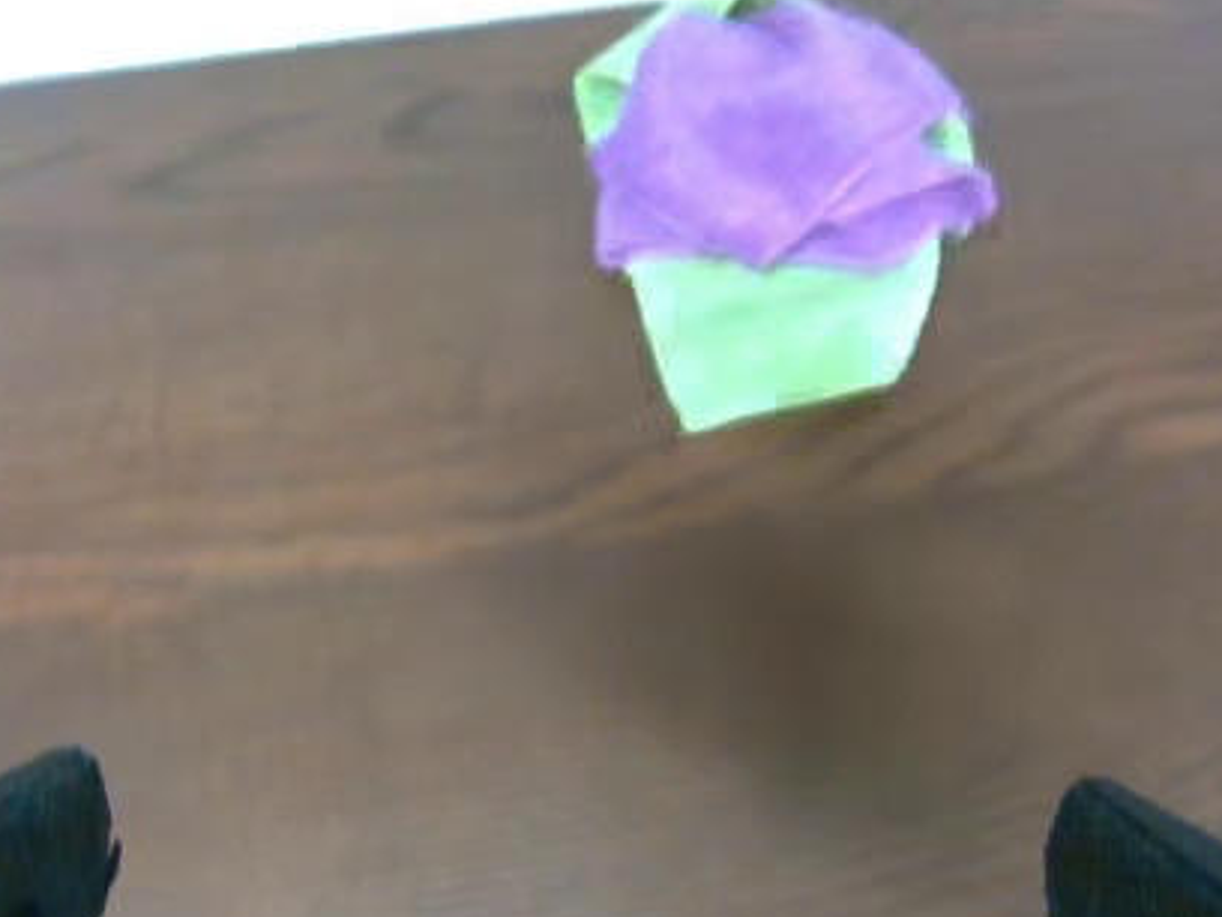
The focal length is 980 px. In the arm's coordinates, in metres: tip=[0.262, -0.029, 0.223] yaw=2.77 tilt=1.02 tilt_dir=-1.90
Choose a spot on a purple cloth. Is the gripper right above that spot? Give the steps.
Purple cloth: at (768, 163)
Where the gripper would land: below the picture
Error right in the picture: about 0.068 m
Error up in the picture: about 0.330 m
Picture right, in the arm's axes = (cos(yaw), sin(yaw)) = (cos(2.77), sin(2.77)) = (-0.932, 0.363)
Picture up, in the arm's axes = (-sin(yaw), cos(yaw)) = (-0.363, -0.932)
Move = error right * picture right + error up * picture up = 0.068 * (-0.932, 0.363) + 0.330 * (-0.363, -0.932) = (-0.183, -0.283) m
Goal = tip + move = (0.262, -0.029) + (-0.183, -0.283) = (0.079, -0.312) m
Length of the move = sqrt((-0.183)^2 + (-0.283)^2) = 0.337 m
Lined up (within 0.02 m)? 0.337 >= 0.02, so no
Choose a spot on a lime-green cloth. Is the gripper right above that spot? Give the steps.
Lime-green cloth: at (795, 337)
Where the gripper would land: below the picture
Error right in the picture: about 0.076 m
Error up in the picture: about 0.262 m
Picture right, in the arm's axes = (cos(yaw), sin(yaw)) = (cos(2.77), sin(2.77)) = (-0.932, 0.363)
Picture up, in the arm's axes = (-sin(yaw), cos(yaw)) = (-0.363, -0.932)
Move = error right * picture right + error up * picture up = 0.076 * (-0.932, 0.363) + 0.262 * (-0.363, -0.932) = (-0.166, -0.217) m
Goal = tip + move = (0.262, -0.029) + (-0.166, -0.217) = (0.096, -0.246) m
Length of the move = sqrt((-0.166)^2 + (-0.217)^2) = 0.273 m
Lined up (within 0.02 m)? 0.273 >= 0.02, so no
